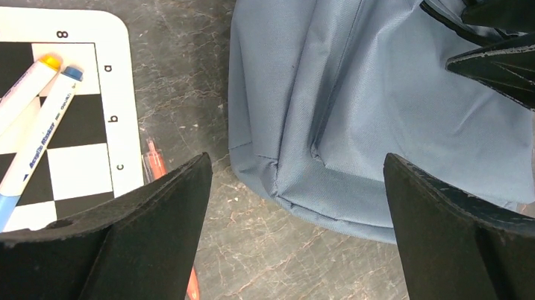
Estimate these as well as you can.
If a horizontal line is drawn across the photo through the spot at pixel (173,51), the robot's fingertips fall below it.
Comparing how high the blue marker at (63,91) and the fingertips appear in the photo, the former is higher.
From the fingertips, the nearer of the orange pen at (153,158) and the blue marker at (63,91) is the orange pen.
